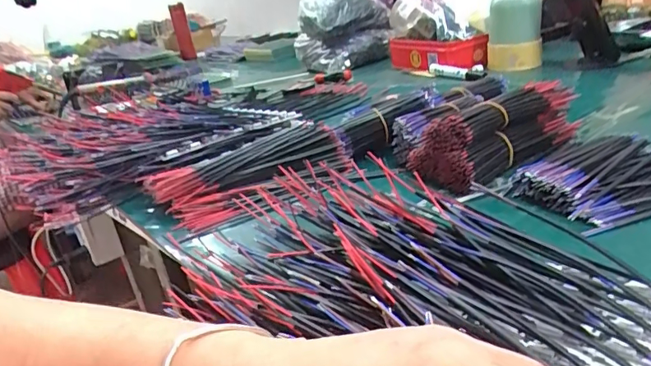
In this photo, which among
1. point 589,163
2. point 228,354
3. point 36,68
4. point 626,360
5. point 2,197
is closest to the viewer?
point 228,354

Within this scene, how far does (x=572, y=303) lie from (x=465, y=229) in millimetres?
81

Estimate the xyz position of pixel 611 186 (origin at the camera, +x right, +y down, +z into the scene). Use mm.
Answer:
(243, 3, 421)

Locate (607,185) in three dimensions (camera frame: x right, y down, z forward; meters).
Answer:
(0.239, 0.002, 0.420)

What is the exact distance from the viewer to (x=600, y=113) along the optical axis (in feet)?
2.074

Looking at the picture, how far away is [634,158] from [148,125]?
561 mm

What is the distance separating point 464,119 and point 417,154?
71mm

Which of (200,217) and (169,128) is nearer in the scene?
(200,217)

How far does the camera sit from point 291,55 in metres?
1.495

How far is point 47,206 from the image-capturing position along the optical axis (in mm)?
586

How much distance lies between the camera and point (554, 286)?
31.5 cm

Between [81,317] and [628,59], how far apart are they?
35.65 inches

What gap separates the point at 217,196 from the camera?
1.747ft

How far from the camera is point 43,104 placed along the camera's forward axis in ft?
4.477

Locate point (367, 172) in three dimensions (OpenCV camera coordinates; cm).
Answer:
(4.7, -1.1, 55.2)

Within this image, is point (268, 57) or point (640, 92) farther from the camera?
point (268, 57)

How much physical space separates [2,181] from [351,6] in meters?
0.909

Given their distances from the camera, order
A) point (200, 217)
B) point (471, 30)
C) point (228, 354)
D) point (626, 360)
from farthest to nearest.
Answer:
point (471, 30) > point (200, 217) > point (626, 360) > point (228, 354)

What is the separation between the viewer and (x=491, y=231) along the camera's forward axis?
349 millimetres

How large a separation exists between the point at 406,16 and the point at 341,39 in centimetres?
23.6

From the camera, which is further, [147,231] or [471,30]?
[471,30]

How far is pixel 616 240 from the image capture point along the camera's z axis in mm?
368

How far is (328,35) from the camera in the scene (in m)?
1.229
